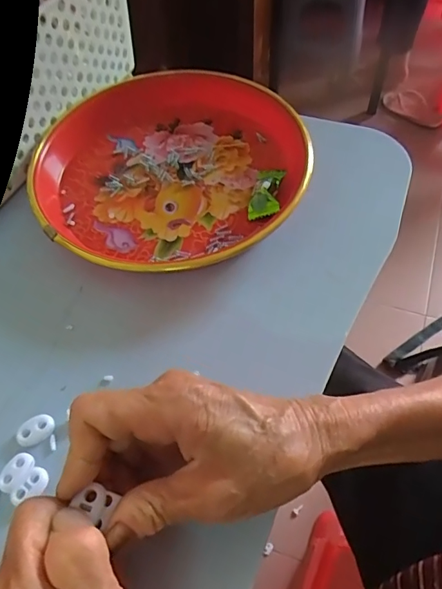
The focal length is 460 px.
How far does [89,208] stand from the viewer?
370mm

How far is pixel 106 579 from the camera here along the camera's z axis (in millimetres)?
174

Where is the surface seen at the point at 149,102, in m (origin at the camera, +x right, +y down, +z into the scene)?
(-0.064, -0.173, 0.414)

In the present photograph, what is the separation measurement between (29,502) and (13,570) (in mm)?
27

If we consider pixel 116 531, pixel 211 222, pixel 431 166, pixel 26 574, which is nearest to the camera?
pixel 26 574

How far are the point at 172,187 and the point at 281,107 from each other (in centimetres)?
11.6

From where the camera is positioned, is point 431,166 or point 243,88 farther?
point 431,166

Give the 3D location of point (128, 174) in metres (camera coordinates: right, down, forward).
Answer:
(-0.077, -0.100, 0.384)

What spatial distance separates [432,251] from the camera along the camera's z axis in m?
1.29

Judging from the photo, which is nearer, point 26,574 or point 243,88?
point 26,574

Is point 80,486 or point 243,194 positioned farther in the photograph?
point 243,194

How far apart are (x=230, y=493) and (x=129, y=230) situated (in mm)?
221

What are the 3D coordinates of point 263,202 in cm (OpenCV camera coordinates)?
(3.2, -7.0, 34.6)

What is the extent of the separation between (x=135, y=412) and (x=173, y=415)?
0.055 ft

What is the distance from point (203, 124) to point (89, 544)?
13.61 inches

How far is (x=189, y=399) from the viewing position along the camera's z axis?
203mm

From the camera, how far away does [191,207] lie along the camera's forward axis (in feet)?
1.19

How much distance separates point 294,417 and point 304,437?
1.1 centimetres

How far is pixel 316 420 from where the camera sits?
0.726ft

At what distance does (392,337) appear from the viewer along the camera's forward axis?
1.11m

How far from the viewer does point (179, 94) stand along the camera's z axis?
16.21 inches

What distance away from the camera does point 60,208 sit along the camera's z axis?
36.8cm

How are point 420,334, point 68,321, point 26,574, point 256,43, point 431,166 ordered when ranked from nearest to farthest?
point 26,574
point 68,321
point 420,334
point 431,166
point 256,43
